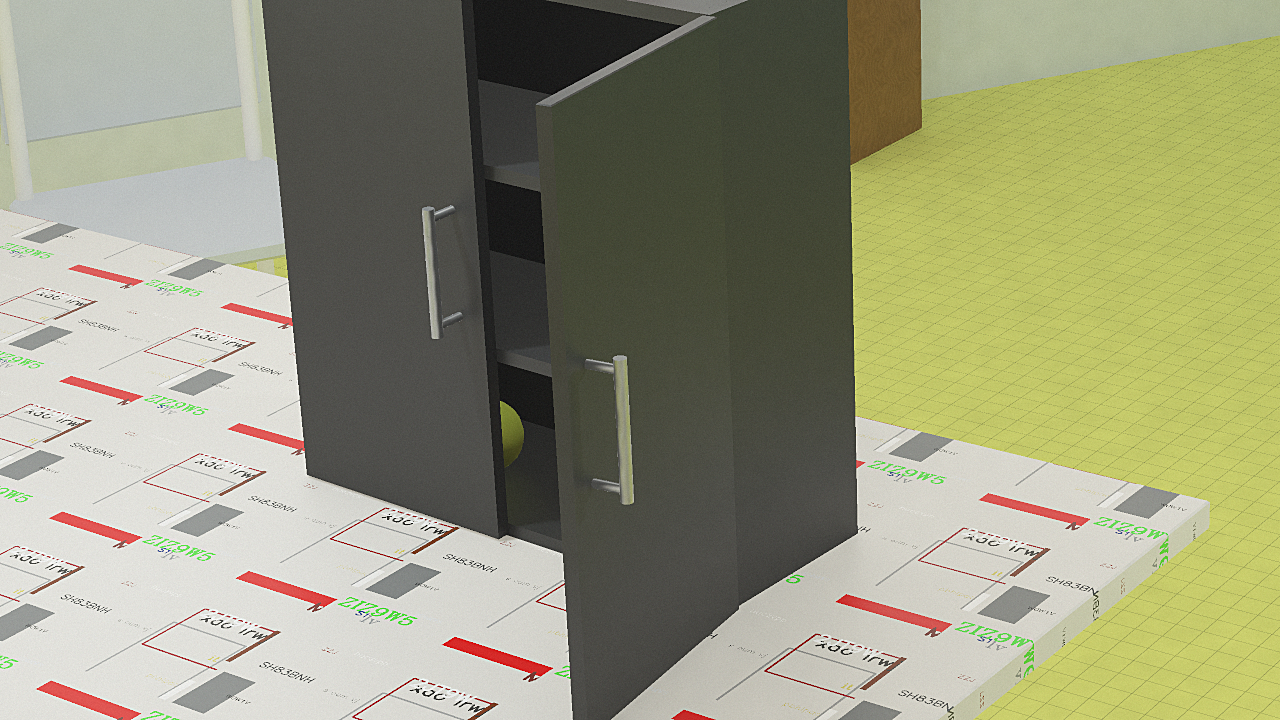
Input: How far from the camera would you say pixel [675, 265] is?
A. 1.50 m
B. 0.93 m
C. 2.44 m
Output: C
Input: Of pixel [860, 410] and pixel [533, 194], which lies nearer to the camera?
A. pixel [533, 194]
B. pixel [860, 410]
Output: A
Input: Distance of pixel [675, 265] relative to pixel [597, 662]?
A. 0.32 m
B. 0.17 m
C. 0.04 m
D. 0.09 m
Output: A
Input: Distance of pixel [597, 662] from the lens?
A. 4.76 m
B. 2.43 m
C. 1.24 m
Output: B
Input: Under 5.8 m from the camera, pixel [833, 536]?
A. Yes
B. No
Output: A
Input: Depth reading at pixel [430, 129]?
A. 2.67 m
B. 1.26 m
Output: A
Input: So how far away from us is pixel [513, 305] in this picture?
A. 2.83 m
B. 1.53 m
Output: A
